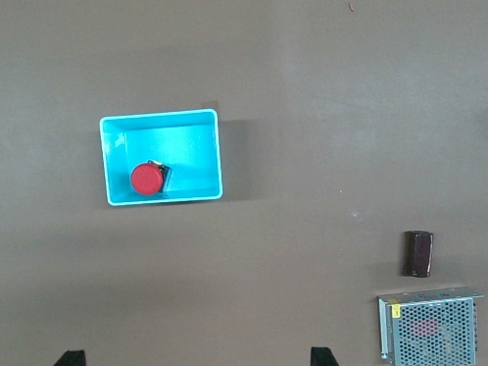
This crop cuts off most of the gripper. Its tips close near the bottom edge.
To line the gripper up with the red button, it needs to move 87 millimeters left.
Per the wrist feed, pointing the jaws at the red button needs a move up.
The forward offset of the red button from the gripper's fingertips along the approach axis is 302 millimeters.
